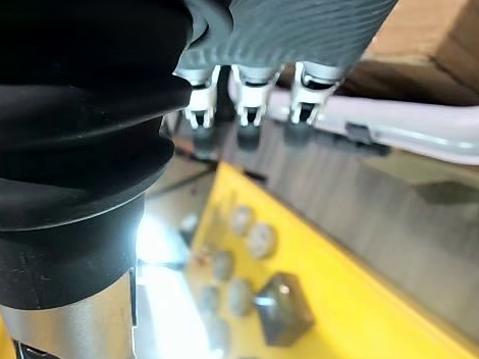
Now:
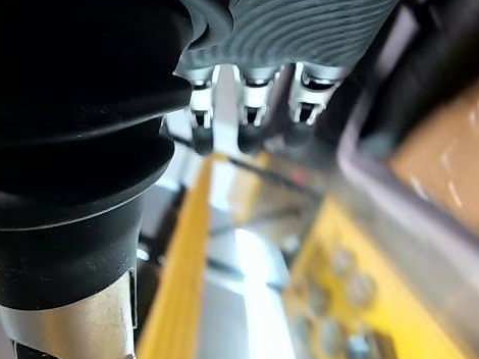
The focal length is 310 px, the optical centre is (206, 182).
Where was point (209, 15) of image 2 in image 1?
on the gripper
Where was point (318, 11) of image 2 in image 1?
on the gripper
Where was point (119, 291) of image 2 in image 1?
on the gripper
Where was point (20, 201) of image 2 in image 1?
on the gripper
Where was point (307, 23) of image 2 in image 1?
on the gripper
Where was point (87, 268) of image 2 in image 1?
on the gripper
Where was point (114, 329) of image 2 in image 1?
on the gripper
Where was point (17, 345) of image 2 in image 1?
on the gripper
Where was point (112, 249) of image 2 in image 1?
on the gripper
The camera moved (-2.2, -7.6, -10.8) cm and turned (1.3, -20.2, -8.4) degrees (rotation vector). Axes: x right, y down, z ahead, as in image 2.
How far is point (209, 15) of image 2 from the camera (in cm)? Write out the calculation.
In image 1: it moves with the camera, so can't triangulate
Estimated depth: about 5.7 cm
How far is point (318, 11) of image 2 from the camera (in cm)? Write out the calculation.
In image 1: it moves with the camera, so can't triangulate
Estimated depth: about 7.0 cm
